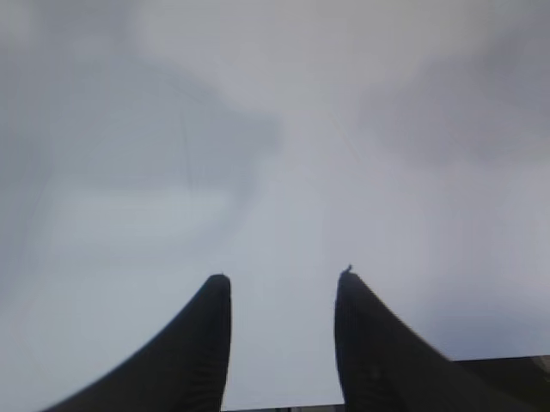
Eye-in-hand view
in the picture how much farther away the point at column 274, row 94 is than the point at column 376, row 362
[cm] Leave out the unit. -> 17.4
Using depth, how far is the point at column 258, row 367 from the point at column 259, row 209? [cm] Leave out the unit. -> 10.2
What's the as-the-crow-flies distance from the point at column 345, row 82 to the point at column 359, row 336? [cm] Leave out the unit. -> 19.0
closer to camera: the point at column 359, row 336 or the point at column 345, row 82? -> point at column 359, row 336
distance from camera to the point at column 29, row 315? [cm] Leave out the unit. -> 26.6
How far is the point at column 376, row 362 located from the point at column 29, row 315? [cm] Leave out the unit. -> 25.7
